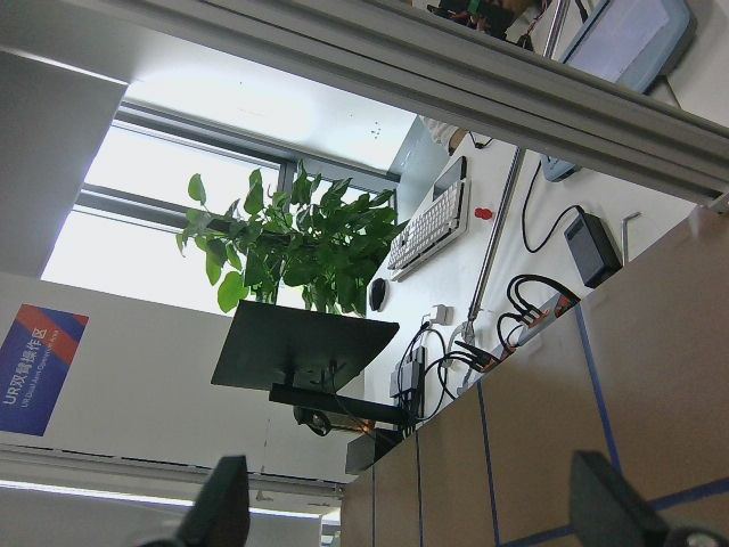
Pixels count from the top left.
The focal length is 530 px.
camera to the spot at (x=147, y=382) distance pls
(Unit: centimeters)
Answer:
roughly 247.0 cm
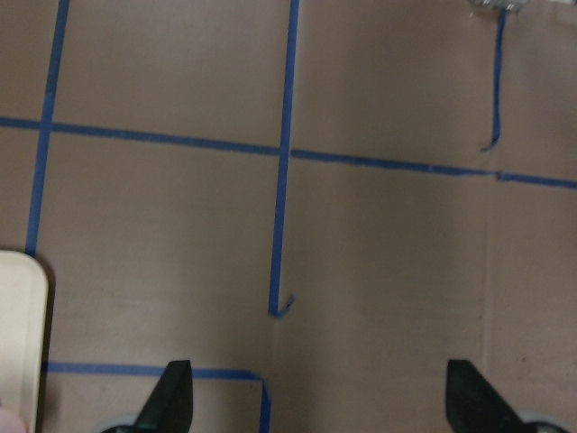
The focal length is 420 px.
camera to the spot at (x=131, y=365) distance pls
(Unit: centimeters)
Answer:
roughly 41.2 cm
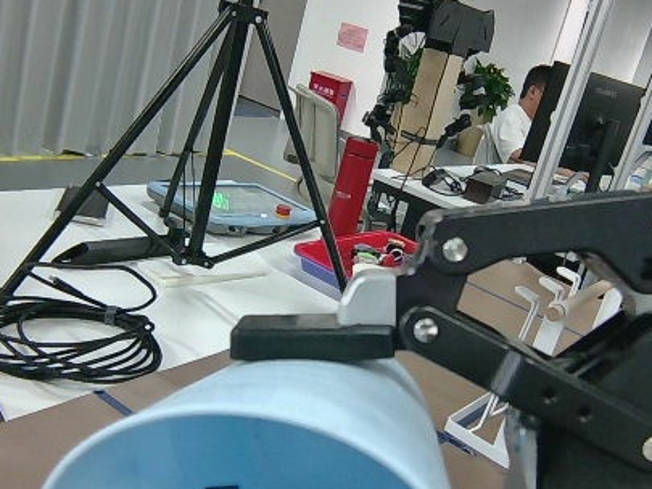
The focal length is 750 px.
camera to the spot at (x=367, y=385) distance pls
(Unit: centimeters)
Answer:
roughly 16.4 cm
